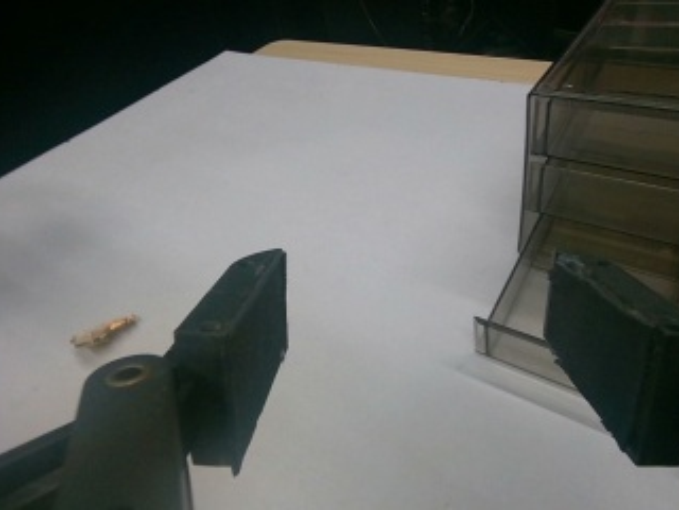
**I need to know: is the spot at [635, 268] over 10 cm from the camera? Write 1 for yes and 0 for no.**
1

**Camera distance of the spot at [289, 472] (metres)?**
approximately 0.208 m

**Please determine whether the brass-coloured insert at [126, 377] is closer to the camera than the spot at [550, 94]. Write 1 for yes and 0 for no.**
1

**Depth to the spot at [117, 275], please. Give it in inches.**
approximately 13.3 in

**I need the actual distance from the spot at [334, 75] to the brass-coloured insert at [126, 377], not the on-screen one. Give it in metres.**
approximately 0.497 m

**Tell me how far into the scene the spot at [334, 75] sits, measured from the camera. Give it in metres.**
approximately 0.514 m

